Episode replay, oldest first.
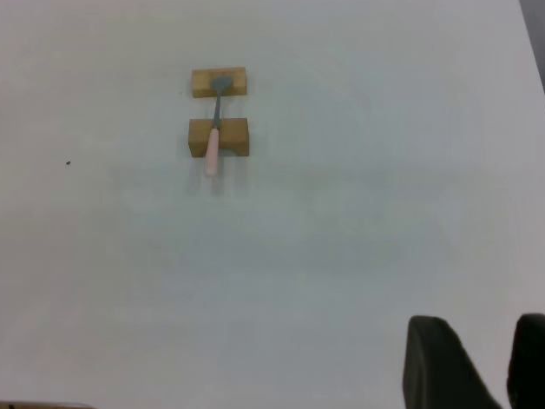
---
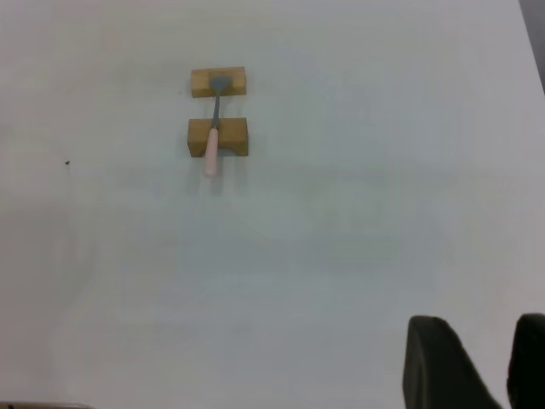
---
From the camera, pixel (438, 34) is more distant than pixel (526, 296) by 168 mm.
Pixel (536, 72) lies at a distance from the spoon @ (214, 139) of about 390 mm.
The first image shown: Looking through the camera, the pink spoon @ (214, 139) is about 538 mm away.
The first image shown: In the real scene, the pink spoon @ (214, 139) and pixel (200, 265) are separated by 129 mm, point to point.
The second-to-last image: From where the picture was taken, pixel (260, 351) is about 472 mm away.
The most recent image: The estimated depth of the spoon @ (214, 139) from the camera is 535 mm.
